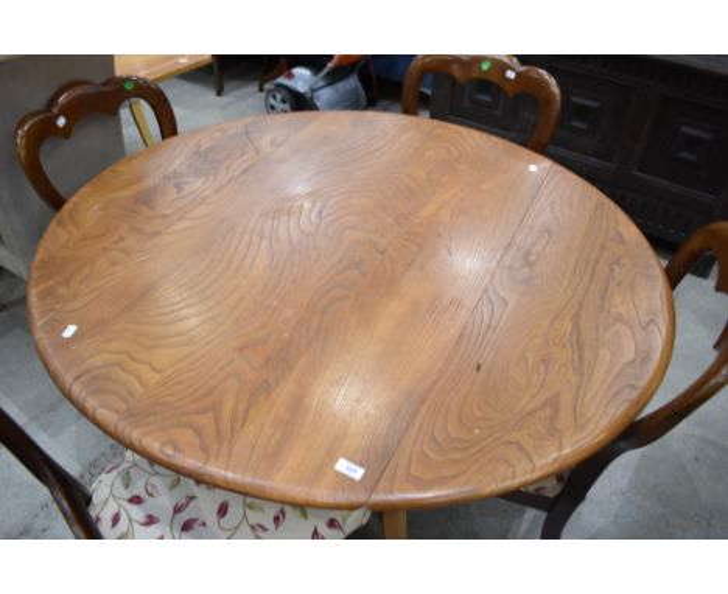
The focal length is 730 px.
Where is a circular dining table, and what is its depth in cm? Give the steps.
Location: (350, 313)
Edge pixels: (28, 290), (672, 331)
Size in the image = sqrt((672 - 28)**2 + (331 - 290)**2) = 645 px
Physical size ~ 108.0 cm
Depth = focal length * physical size / size in the image = 730 * 108.0 / 645 = 122.2 cm
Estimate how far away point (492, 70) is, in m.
1.779
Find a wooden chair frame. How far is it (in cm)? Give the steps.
Location: (77, 111)
Edge pixels: (17, 154), (154, 84)
Size in the image = sqrt((154 - 17)**2 + (154 - 84)**2) = 154 px
Physical size ~ 33.4 cm
Depth = focal length * physical size / size in the image = 730 * 33.4 / 154 = 158.3 cm
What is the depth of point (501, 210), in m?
1.444
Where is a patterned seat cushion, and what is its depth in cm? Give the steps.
Location: (201, 507)
Edge pixels: (92, 495), (360, 526)
Size in the image = sqrt((360 - 92)**2 + (526 - 495)**2) = 270 px
Physical size ~ 46.8 cm
Depth = focal length * physical size / size in the image = 730 * 46.8 / 270 = 126.5 cm
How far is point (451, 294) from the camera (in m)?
1.259
